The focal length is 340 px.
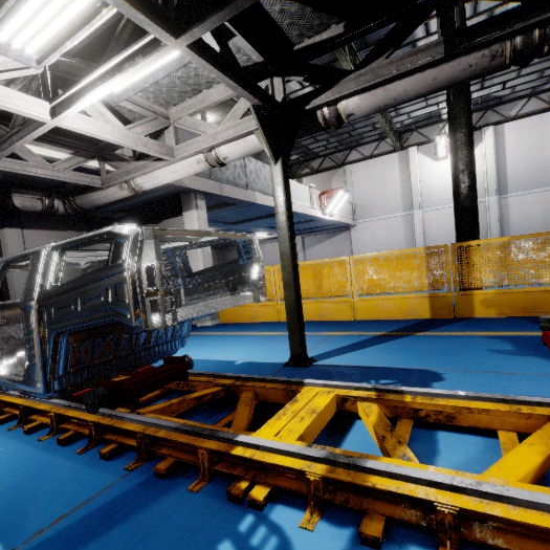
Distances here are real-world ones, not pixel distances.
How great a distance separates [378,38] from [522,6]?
11.2 meters

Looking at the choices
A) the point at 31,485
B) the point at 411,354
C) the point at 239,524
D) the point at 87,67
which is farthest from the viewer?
the point at 411,354

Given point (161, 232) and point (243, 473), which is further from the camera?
point (161, 232)

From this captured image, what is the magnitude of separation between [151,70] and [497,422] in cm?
488

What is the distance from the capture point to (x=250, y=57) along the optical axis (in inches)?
182

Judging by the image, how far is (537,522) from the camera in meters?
1.40

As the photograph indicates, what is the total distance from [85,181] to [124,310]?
5.26 m

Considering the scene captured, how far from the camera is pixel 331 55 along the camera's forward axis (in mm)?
13451

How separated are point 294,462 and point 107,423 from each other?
1755 millimetres

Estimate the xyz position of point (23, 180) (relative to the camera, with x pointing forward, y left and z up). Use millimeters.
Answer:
(7216, 5586, 2077)

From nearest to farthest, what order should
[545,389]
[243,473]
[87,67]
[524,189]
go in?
[243,473] < [545,389] < [87,67] < [524,189]

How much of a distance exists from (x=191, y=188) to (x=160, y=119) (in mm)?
3550

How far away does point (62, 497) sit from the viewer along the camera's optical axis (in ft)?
6.86

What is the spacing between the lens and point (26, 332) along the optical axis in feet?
9.27

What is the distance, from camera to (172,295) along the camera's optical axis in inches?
94.3

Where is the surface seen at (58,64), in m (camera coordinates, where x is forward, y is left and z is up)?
(3.79, 2.46, 2.36)

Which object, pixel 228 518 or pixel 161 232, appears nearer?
pixel 228 518

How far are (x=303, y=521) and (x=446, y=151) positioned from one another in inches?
922

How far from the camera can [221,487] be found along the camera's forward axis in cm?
209

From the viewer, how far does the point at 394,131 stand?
21.8 m

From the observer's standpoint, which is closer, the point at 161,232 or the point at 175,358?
the point at 161,232

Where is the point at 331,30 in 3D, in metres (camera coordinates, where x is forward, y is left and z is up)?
(4.34, -0.67, 2.94)

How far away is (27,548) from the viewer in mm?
1662
